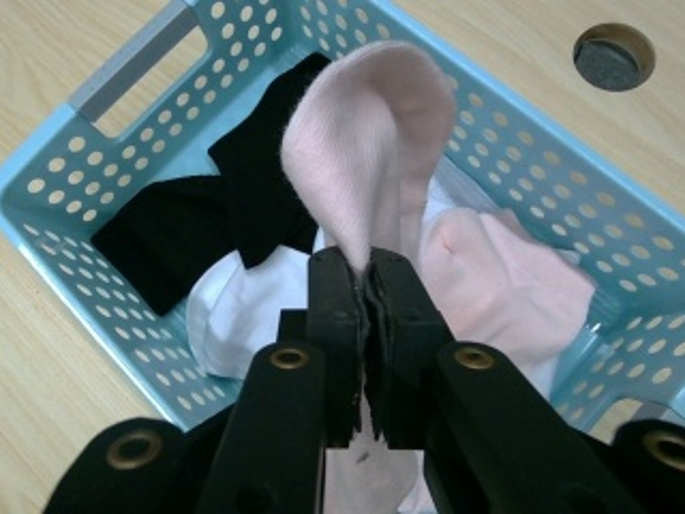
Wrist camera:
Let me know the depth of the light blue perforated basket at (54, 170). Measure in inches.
9.2 inches.
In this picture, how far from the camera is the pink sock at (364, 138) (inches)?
4.2 inches.
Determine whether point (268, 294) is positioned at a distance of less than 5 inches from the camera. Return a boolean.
False
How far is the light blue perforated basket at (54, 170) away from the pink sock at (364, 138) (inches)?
8.0 inches.
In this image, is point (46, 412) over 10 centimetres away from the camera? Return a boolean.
True
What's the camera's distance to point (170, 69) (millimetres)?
320 millimetres.
